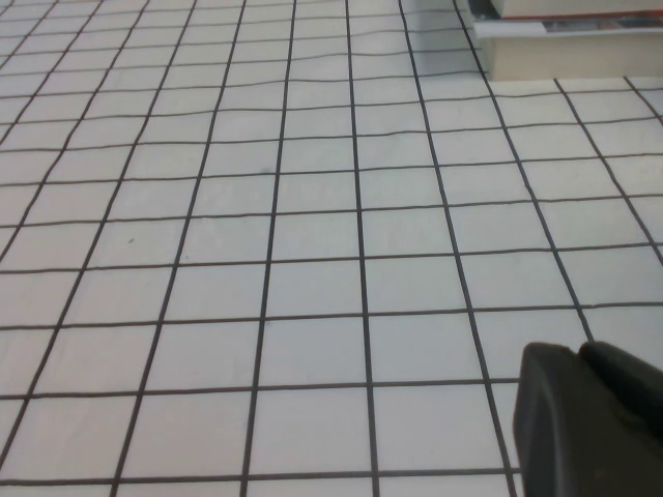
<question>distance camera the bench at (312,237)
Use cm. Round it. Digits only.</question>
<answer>36</answer>
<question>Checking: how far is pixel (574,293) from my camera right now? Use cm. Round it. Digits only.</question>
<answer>31</answer>
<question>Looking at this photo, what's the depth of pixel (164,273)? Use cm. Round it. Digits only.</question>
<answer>35</answer>
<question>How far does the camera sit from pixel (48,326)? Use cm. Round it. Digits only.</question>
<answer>33</answer>
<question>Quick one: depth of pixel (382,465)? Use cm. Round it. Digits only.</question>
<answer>25</answer>
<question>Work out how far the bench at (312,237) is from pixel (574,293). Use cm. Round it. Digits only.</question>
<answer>14</answer>
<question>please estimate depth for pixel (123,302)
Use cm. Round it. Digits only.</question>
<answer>34</answer>
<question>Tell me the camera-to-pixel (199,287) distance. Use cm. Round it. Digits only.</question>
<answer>34</answer>
